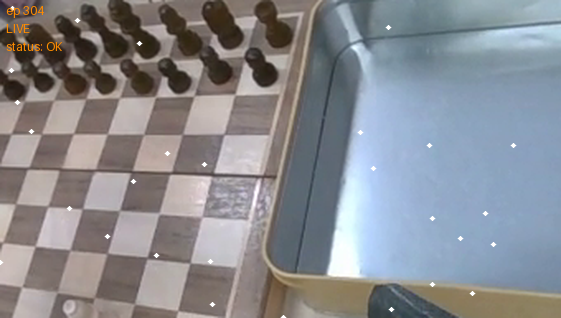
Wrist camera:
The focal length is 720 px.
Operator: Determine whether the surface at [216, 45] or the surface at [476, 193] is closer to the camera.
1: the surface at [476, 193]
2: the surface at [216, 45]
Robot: 1
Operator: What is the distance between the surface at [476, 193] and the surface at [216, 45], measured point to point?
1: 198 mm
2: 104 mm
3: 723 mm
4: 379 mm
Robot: 1
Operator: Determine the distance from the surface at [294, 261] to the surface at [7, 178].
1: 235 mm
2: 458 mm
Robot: 1
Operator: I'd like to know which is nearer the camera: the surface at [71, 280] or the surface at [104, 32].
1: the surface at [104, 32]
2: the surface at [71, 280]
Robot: 2
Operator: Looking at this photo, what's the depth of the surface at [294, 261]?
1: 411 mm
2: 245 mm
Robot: 1
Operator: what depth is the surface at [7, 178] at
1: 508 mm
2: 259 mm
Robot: 1
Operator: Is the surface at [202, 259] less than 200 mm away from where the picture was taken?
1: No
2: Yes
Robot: 1
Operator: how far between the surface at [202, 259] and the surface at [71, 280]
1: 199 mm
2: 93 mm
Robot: 2
